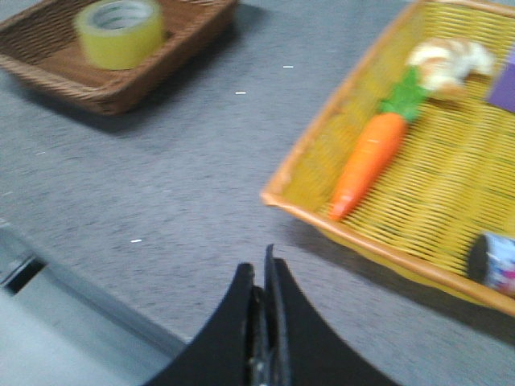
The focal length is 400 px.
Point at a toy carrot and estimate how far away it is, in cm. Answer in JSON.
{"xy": [380, 141], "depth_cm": 39.0}
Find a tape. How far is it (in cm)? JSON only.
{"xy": [118, 31], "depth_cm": 50.0}
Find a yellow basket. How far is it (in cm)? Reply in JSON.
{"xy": [446, 190], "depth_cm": 38.6}
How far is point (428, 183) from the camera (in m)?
0.394
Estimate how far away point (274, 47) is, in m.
0.583
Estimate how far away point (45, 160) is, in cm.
44.8
